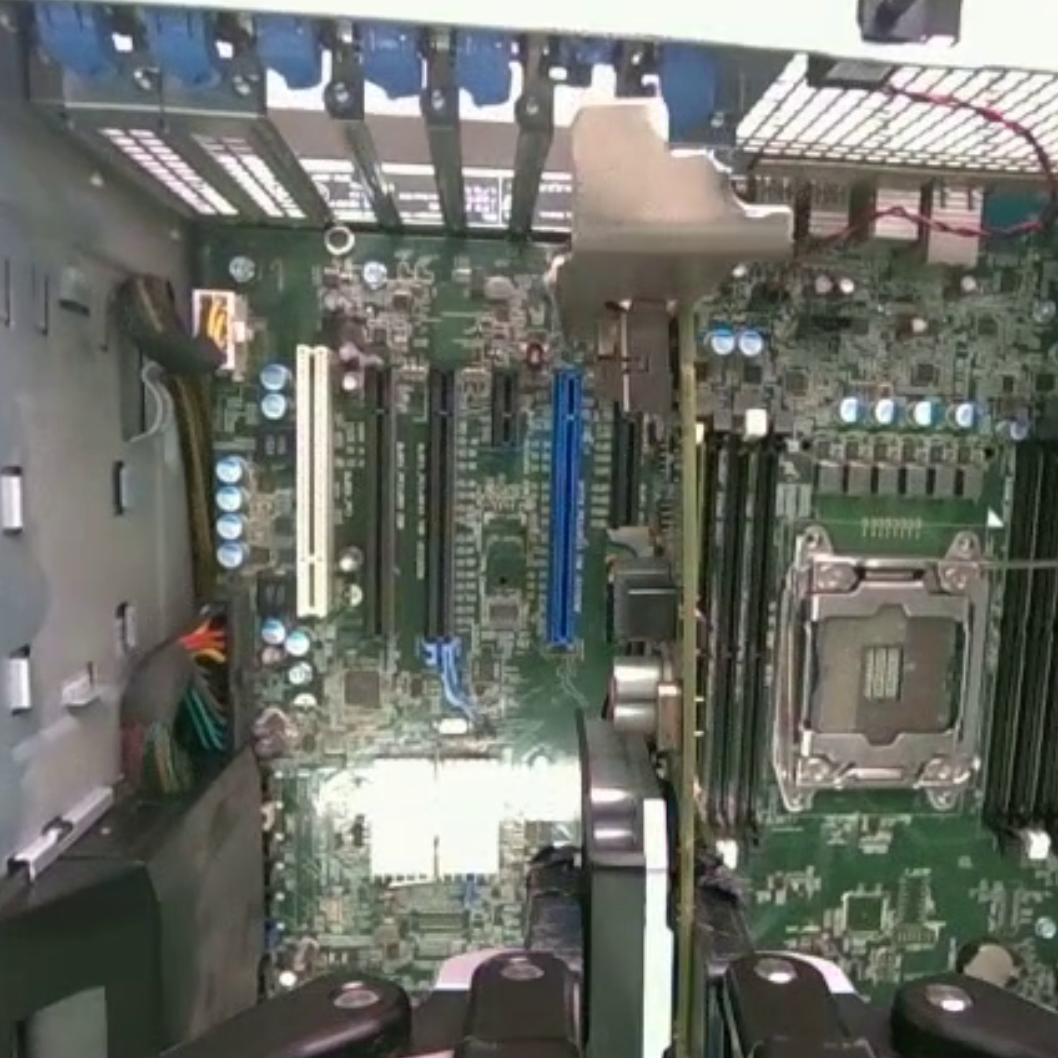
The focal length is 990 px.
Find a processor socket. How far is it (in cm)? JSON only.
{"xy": [874, 667], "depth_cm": 35.0}
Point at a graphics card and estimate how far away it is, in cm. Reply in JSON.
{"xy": [630, 984], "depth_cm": 12.6}
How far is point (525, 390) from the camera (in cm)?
32.6
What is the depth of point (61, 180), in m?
0.221
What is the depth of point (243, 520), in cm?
31.9
